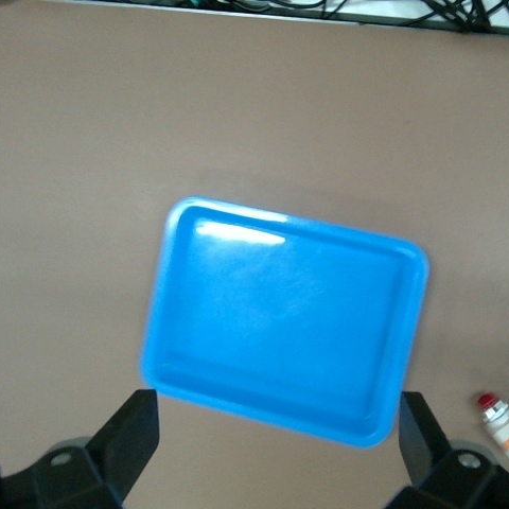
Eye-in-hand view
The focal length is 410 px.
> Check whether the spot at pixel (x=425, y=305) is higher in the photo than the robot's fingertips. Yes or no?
Yes
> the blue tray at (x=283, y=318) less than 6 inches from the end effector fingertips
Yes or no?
No
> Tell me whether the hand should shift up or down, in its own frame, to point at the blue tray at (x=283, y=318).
Down
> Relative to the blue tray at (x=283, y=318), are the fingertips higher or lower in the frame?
Lower
